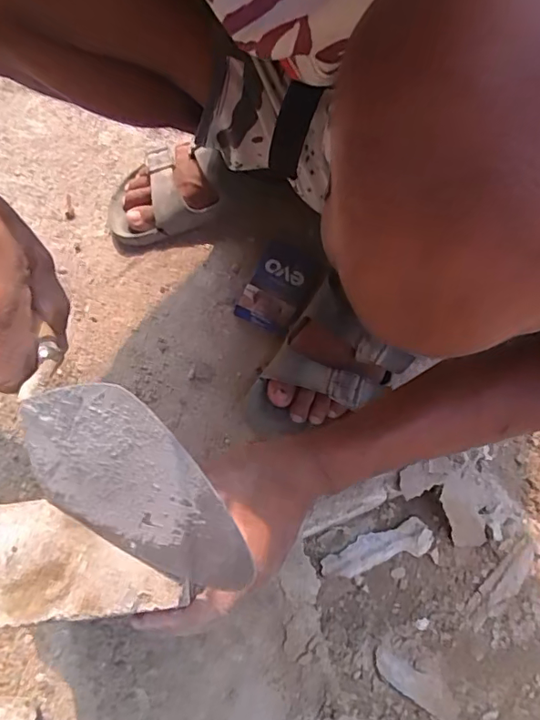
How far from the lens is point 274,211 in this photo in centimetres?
58.4

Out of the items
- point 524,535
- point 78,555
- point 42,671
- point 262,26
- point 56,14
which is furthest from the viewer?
point 524,535

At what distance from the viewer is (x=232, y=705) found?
0.43 meters

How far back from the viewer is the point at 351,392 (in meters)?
0.50

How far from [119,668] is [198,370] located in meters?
0.27

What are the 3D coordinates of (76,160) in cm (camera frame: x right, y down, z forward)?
(-23.7, -24.5, 64.5)

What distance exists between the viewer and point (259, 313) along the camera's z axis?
0.55 meters

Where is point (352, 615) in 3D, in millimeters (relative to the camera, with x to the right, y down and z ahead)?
(82, 253, 519)

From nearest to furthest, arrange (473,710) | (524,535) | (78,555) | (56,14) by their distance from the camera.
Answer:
(78,555)
(56,14)
(473,710)
(524,535)

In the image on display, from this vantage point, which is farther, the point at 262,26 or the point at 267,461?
the point at 267,461

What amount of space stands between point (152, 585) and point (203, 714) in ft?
0.75

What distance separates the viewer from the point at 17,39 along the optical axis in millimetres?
308

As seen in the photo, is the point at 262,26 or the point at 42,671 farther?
the point at 42,671

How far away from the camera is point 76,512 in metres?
0.28

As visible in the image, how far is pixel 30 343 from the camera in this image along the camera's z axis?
280 millimetres

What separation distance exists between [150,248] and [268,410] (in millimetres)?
232

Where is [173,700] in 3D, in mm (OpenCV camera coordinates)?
(-79, 279, 430)

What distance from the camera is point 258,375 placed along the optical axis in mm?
546

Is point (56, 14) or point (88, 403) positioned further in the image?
point (56, 14)

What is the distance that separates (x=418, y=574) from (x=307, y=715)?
17.8 centimetres

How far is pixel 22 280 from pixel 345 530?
410mm

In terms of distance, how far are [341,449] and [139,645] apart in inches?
10.11

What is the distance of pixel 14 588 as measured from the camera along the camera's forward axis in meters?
0.27
